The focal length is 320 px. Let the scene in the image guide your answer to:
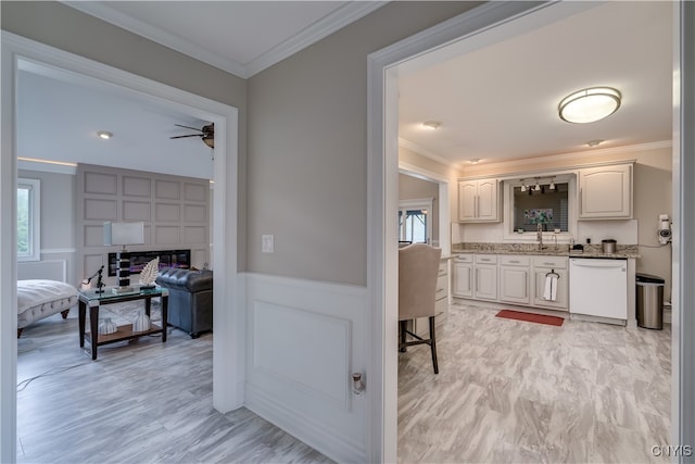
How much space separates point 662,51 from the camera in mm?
2236

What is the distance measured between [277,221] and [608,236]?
5251 millimetres

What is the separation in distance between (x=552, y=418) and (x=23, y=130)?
19.8 ft

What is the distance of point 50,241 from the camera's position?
5.55m

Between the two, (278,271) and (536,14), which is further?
(278,271)

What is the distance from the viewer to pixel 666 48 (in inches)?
86.1

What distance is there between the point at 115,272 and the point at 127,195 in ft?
4.98

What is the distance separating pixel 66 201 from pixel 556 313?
334 inches

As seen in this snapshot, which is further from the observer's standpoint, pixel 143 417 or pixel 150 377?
pixel 150 377

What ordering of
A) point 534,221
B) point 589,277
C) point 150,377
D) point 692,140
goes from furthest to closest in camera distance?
point 534,221 > point 589,277 > point 150,377 > point 692,140

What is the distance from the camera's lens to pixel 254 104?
2.35 meters

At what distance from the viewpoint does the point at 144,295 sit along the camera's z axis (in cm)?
362

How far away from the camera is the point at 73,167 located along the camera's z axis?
572 cm

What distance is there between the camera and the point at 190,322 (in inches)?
149

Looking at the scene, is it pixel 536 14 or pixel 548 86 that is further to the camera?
pixel 548 86

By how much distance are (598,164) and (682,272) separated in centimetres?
469

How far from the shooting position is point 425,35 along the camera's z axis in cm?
150

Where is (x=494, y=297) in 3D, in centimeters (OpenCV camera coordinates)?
(247, 109, 536)

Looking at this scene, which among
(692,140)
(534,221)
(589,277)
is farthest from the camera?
(534,221)

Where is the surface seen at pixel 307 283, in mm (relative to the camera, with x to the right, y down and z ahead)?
(-245, 315, 1972)

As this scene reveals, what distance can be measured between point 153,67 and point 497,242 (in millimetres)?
5695

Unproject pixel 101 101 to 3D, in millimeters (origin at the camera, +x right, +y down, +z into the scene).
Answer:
(-2309, -1223, 2998)

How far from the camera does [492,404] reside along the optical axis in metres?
2.32
